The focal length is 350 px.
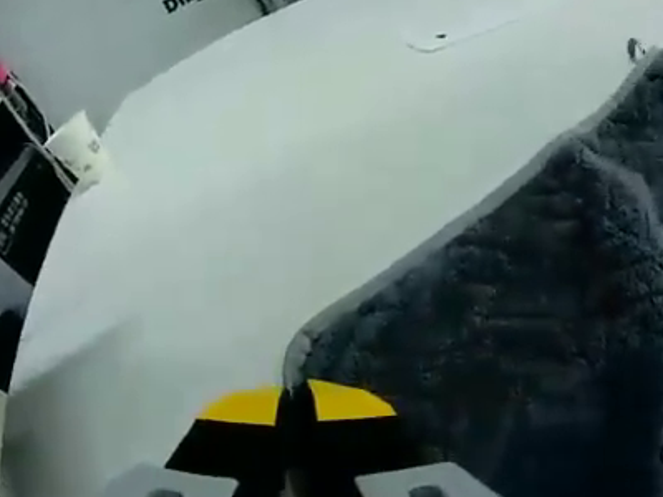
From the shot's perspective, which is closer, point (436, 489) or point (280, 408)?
point (436, 489)

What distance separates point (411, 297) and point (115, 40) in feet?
9.712

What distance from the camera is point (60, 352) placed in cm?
19.4

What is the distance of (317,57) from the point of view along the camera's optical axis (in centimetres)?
35.9

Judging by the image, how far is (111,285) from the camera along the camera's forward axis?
0.721 feet

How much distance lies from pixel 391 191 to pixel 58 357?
0.256m

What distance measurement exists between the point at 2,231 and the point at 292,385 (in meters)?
2.225

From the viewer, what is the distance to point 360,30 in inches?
14.86

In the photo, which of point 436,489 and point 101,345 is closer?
point 436,489

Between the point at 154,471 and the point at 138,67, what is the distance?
2975 millimetres

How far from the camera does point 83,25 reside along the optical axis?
69.51 inches

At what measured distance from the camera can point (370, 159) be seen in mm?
207

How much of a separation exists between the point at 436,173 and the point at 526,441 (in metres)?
0.139

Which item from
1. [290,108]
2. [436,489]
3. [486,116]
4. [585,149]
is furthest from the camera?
[290,108]

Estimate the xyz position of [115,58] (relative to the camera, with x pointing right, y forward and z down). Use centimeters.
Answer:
(-165.2, 205.4, -148.1)

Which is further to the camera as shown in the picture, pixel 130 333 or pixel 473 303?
pixel 130 333

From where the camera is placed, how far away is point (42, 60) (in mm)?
1733

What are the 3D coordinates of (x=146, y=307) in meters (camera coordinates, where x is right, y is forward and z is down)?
(-0.112, 0.192, 0.038)

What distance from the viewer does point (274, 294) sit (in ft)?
0.547

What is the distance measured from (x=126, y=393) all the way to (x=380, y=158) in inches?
7.82

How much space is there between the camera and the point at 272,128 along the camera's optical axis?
0.277 metres

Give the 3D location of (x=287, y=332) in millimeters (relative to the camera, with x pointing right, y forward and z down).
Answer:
(-19, 151, 37)

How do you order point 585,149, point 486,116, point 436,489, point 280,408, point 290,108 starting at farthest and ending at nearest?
1. point 290,108
2. point 486,116
3. point 585,149
4. point 280,408
5. point 436,489
